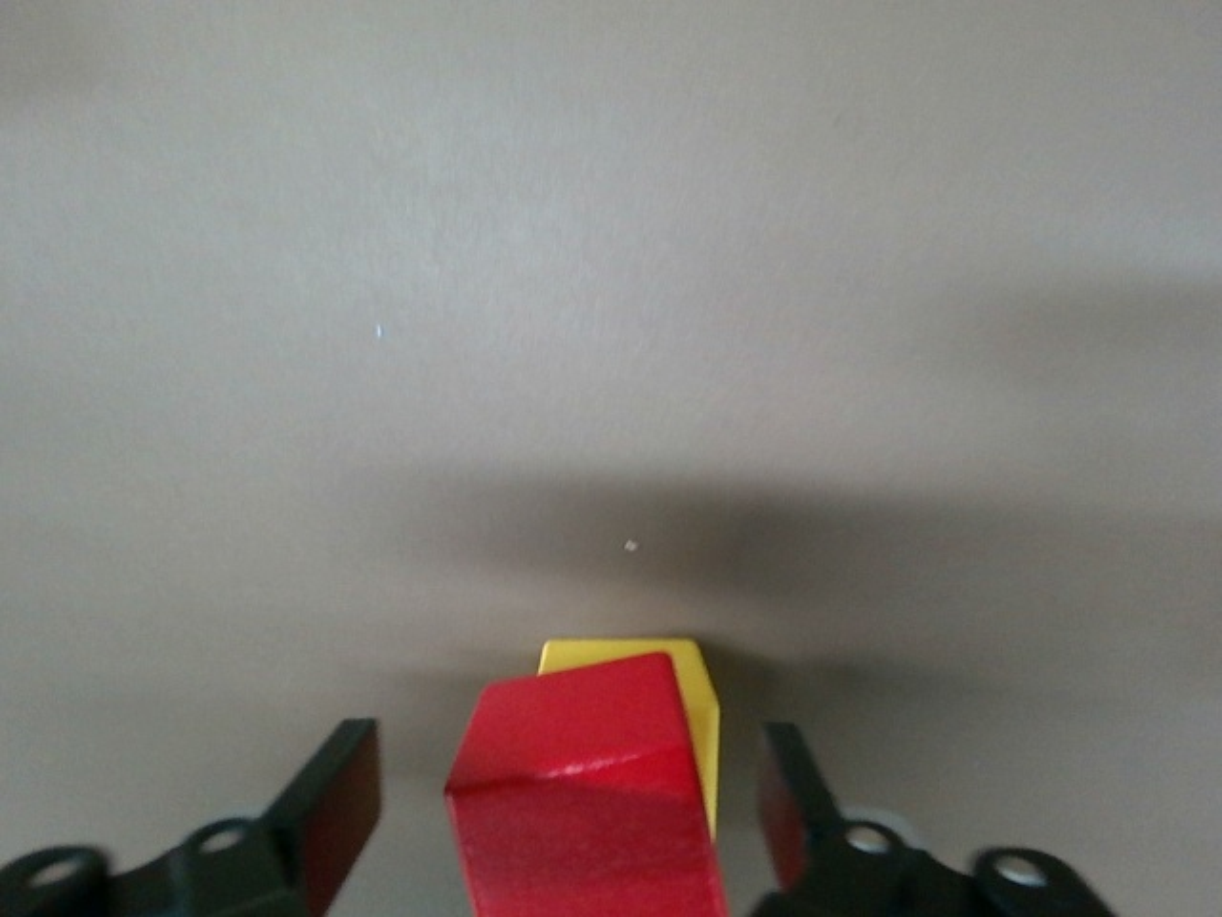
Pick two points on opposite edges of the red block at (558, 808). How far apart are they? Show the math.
True size ≈ 5.1 cm
Edges: (455, 827), (698, 783)
Apparent size = √((698 − 455)² + (827 − 783)²) = 247 px
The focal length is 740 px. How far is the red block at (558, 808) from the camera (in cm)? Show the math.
Distance = focal length × true size / apparent size = 740 × 5.1 / 247 = 15.3 cm
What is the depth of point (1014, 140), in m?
0.222
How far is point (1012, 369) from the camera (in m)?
0.231
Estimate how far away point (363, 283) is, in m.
0.226
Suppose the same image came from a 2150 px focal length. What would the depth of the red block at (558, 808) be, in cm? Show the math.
Distance = focal length × true size / apparent size = 2150 × 5.1 / 247 = 44.4 cm
